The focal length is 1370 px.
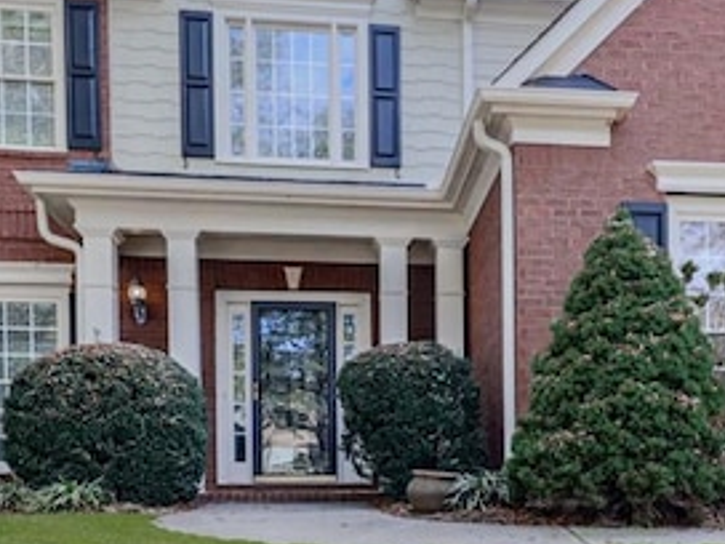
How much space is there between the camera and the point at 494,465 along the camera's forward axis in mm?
12392

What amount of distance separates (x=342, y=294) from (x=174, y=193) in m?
2.58

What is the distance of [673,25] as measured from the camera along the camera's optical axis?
11725 millimetres

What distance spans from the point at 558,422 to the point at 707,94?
132 inches

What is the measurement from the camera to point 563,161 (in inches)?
454

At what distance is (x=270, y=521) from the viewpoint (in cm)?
1115

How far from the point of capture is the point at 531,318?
11.5 metres

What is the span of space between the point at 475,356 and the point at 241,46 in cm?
445

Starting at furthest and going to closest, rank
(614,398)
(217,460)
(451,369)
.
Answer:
(217,460)
(451,369)
(614,398)

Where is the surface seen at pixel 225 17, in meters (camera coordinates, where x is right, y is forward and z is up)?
(-1.52, 15.31, 2.83)

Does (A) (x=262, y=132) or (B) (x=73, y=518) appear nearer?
(B) (x=73, y=518)

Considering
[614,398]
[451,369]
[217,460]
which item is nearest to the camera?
[614,398]

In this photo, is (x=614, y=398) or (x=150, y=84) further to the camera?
(x=150, y=84)

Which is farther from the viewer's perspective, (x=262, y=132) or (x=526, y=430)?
(x=262, y=132)

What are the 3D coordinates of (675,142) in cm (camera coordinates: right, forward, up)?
(272, 1170, 112)

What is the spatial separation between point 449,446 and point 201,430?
7.29ft

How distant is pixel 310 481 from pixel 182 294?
8.82 ft

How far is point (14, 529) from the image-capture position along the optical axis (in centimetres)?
1035

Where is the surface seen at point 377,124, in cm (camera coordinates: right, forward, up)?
(17, 1537, 166)

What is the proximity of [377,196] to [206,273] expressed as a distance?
2.25 m

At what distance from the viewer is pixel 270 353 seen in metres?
15.1

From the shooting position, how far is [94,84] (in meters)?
15.0

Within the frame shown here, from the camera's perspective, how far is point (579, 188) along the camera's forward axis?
1156 centimetres
